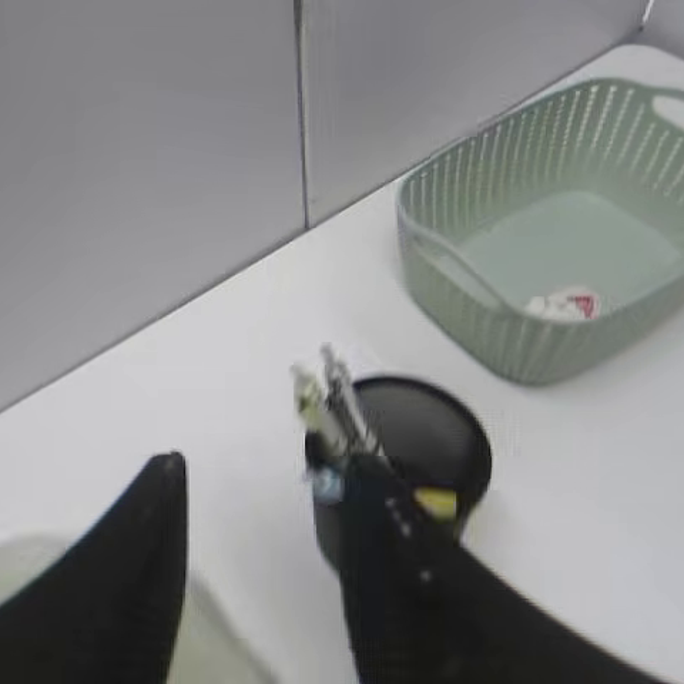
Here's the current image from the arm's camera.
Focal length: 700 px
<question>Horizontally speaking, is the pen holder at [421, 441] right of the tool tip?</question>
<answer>yes</answer>
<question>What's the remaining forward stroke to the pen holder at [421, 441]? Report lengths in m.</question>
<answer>approximately 0.191 m</answer>
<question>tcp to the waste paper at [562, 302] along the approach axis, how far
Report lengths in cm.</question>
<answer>approximately 31.7 cm</answer>
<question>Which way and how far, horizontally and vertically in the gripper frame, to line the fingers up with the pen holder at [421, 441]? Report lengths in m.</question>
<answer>right: 0.078 m and down: 0.099 m</answer>
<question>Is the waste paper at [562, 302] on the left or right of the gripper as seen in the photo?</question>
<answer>right</answer>
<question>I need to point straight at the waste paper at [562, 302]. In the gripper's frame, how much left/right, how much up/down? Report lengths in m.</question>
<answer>right: 0.192 m and down: 0.075 m</answer>
